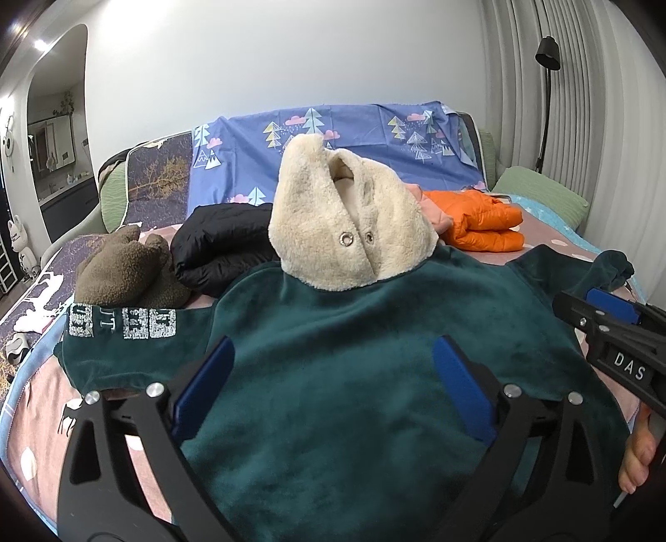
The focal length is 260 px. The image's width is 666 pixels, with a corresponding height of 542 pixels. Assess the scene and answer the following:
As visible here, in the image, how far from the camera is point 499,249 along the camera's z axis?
1.460ft

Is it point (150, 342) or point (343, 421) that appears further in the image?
point (150, 342)

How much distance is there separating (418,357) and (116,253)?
444 mm

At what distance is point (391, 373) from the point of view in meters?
0.26

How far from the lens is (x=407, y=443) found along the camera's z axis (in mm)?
186

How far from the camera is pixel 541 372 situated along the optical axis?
21.3 centimetres

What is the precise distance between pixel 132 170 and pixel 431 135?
1.60 metres

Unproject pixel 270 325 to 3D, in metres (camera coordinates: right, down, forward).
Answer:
(-0.083, 0.076, 0.322)

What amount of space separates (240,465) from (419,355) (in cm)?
22.4

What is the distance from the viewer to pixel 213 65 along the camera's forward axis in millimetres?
937

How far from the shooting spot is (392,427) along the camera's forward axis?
0.20 meters

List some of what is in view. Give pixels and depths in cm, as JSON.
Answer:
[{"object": "black jacket", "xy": [221, 246], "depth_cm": 35.4}, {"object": "dark green velvet hoodie", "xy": [354, 346], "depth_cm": 28.9}, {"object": "brown fleece", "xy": [125, 267], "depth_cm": 28.2}, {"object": "blue tree-print sheet", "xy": [354, 138], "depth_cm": 107.6}]

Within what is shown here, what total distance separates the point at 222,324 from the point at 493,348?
352mm

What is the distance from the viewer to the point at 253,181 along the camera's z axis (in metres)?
1.07

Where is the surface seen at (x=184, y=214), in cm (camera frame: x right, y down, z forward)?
(-69.8, -24.6, 103.0)

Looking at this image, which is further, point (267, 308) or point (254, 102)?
point (254, 102)

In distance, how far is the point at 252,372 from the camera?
259mm

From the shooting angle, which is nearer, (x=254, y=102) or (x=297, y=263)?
(x=297, y=263)
